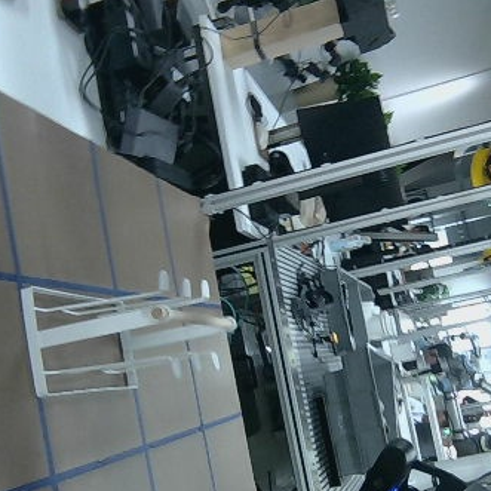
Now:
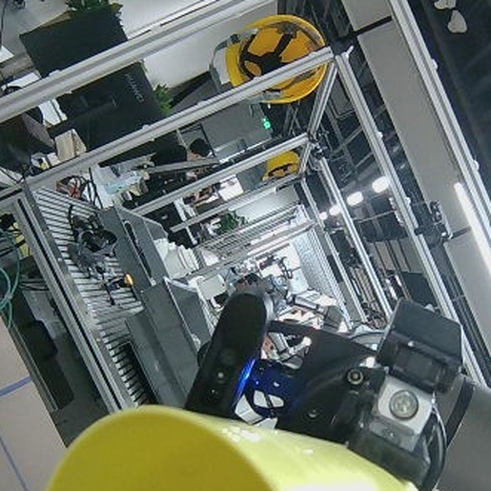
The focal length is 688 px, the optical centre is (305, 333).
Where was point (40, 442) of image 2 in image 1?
[236, 470]
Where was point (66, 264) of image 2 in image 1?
[286, 316]
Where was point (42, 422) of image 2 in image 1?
[241, 452]
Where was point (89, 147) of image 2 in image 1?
[330, 216]
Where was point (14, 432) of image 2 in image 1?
[220, 459]
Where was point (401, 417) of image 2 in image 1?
moved
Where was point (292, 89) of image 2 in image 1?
out of view
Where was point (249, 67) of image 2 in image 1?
out of view
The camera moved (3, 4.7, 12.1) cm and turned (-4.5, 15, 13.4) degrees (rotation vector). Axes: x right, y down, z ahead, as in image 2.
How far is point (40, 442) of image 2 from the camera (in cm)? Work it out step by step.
In image 1: (236, 470)
Lens distortion: small
With the camera's turn undone = (236, 470) rotated by (4.5, -15, -13.4) degrees = (79, 455)
Disparity in x = 79 - 40 = 39 px
Pixels from centre = 79 - 305 = -226 px
Depth = (focal length * move right - pixels from centre * move ahead) / disparity = (688 * 3 - (-226) * 12.1) / 39 = (2064 - (-2734.6)) / 39 = 4798.6 / 39 = 123.0 cm
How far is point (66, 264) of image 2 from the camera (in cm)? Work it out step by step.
In image 1: (286, 316)
Lens distortion: small
With the camera's turn undone = (286, 316) rotated by (4.5, -15, -13.4) degrees = (91, 287)
Disparity in x = 91 - 66 = 25 px
Pixels from centre = 91 - 305 = -214 px
Depth = (focal length * move right - pixels from centre * move ahead) / disparity = (688 * 3 - (-214) * 12.1) / 25 = (2064 - (-2589.4)) / 25 = 4653.4 / 25 = 186.1 cm
